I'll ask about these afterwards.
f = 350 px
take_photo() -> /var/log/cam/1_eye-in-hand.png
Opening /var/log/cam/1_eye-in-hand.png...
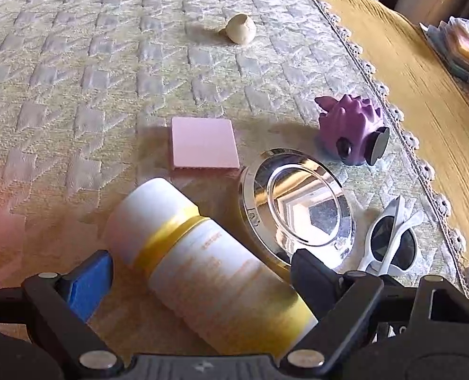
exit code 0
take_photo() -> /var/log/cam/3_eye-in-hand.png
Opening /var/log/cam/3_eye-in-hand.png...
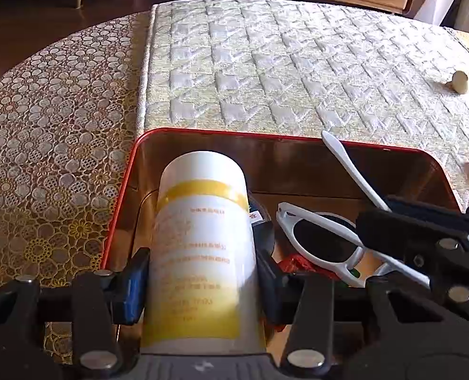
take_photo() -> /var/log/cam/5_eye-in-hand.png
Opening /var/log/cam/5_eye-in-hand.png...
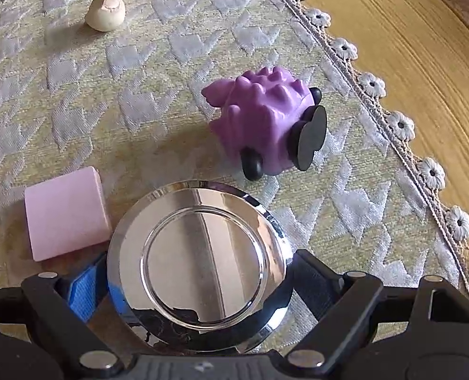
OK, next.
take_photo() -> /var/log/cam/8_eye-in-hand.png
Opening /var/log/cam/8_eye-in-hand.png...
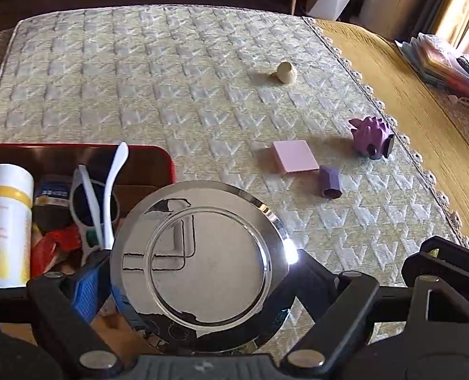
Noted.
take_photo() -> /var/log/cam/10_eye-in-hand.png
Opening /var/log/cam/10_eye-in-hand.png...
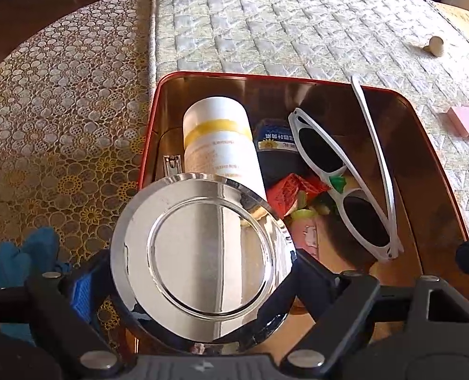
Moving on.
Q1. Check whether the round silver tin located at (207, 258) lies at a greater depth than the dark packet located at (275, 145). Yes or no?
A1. no

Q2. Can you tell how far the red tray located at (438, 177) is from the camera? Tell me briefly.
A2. Somewhere near 0.203 m.

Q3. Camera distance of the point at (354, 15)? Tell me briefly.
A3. Close to 0.449 m.

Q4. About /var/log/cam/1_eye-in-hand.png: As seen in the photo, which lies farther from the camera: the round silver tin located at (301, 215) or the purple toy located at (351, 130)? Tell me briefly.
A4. The purple toy is deeper.

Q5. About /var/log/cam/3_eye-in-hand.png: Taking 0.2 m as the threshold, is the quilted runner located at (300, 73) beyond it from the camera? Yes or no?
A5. yes

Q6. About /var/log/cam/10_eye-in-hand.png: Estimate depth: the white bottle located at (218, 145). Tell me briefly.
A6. It's roughly 0.207 m from the lens.

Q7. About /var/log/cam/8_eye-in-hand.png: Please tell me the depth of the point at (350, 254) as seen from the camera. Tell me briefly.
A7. Estimated at 0.330 m.

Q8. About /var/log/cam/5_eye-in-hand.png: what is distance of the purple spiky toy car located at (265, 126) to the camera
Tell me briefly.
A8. About 0.151 m from the camera.

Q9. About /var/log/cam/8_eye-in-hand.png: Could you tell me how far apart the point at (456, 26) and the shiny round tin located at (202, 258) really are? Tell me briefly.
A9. I'd say 1.951 m.

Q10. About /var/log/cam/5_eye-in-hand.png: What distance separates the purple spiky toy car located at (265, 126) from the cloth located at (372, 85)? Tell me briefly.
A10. I'd say 0.113 m.

